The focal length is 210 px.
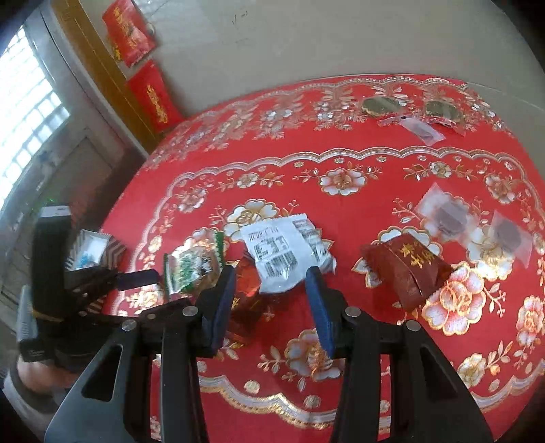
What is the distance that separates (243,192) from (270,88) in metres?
0.38

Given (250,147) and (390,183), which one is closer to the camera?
(390,183)

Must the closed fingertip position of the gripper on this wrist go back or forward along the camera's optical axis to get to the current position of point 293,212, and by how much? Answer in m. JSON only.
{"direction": "forward", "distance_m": 0.079}

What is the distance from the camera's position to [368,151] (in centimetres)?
22.1

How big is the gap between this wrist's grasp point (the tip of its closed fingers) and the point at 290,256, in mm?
23

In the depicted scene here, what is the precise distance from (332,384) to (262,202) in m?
0.19

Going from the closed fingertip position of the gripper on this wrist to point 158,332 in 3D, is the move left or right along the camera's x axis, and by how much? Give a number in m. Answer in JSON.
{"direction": "left", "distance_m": 0.045}

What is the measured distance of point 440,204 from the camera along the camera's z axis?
0.15m

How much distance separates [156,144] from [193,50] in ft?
1.33

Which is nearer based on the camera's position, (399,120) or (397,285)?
(397,285)

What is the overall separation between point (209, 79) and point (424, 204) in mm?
600

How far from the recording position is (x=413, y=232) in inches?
5.88

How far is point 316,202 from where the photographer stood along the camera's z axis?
0.21 metres

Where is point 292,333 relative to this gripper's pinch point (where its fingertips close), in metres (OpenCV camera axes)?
(0.016, 0.047, 0.014)

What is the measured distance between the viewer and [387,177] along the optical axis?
0.19m

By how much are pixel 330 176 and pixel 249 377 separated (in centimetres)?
21.0

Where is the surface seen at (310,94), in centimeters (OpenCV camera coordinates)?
(8.3, -26.4, 36.8)

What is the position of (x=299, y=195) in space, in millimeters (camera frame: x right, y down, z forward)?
(31, -29, 220)

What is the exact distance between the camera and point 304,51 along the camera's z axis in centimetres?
36.8

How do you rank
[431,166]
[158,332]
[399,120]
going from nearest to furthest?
[158,332], [431,166], [399,120]

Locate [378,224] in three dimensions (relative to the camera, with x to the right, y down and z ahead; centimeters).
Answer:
(9.6, 0.1, 16.7)

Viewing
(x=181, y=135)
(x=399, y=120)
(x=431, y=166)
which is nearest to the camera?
(x=431, y=166)

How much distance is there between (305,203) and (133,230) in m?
0.29

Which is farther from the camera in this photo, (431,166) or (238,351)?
(431,166)

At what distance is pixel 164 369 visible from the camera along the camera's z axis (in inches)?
1.81

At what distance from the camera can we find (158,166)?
16.77 inches

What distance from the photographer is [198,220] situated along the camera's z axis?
0.25 metres
